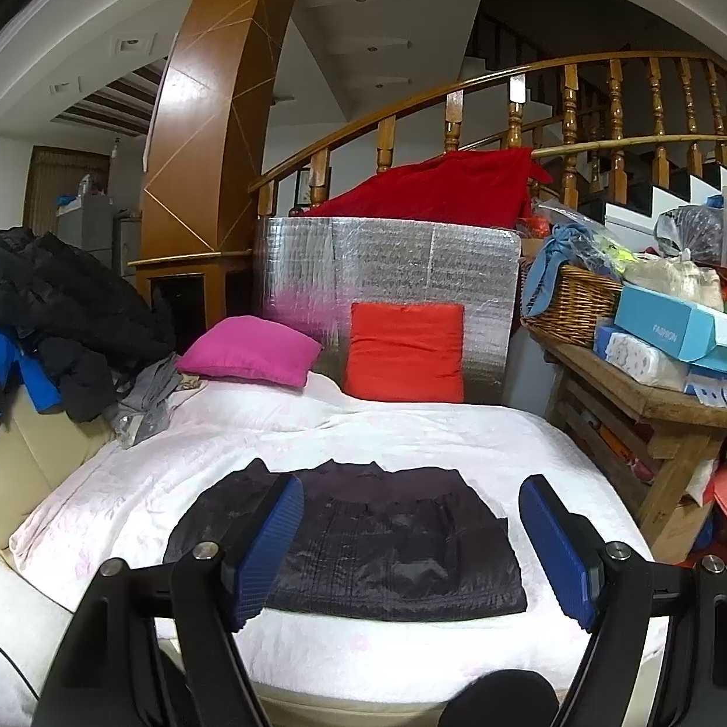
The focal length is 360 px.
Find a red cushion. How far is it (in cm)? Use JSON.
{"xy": [406, 352], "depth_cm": 121.1}
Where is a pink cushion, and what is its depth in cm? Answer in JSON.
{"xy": [241, 346], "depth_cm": 92.1}
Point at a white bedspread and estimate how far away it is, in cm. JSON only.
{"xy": [121, 504], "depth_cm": 50.2}
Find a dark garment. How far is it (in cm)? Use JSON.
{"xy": [409, 544], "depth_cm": 46.4}
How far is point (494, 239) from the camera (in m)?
1.183
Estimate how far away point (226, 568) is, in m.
0.067
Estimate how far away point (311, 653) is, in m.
0.344
